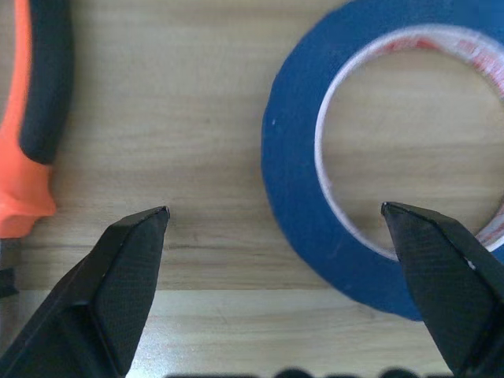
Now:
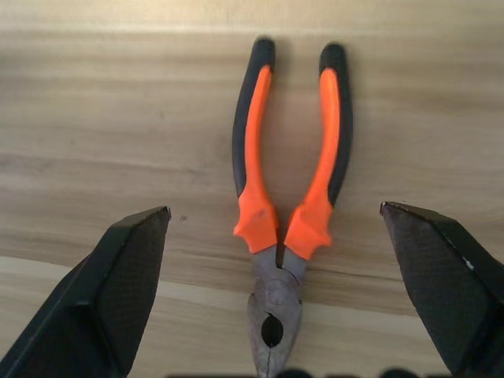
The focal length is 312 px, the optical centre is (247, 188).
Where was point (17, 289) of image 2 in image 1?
out of view
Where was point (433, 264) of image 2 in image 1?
on the gripper
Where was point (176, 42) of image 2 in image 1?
out of view
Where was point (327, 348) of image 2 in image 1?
hidden
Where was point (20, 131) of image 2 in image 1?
out of view
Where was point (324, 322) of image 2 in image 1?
hidden
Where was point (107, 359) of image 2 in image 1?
on the gripper
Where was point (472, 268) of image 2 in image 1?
on the gripper
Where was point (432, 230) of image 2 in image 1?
on the gripper
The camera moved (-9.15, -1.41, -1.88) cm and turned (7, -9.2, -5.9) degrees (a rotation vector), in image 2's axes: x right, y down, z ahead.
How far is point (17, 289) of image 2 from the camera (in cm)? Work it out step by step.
Match in image 1: out of view, so can't triangulate
Estimated depth ≈ 17.5 cm
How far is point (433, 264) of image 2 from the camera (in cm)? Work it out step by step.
Match in image 1: it moves with the camera, so can't triangulate
Estimated depth ≈ 7.6 cm
